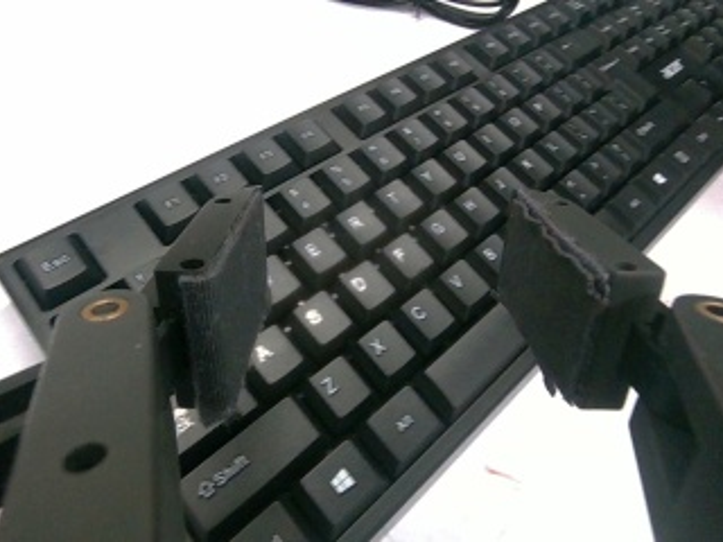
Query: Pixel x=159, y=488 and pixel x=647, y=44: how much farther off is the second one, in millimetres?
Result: 219 mm
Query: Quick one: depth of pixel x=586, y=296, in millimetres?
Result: 82 mm
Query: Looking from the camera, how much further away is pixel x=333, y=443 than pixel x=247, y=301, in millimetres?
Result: 40 mm
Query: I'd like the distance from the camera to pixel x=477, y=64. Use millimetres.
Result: 231 mm
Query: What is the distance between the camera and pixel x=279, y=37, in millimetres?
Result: 242 mm
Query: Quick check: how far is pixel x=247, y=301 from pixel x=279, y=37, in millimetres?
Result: 191 mm
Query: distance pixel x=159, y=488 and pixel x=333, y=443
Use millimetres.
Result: 91 mm
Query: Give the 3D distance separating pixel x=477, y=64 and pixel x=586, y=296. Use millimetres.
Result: 181 mm
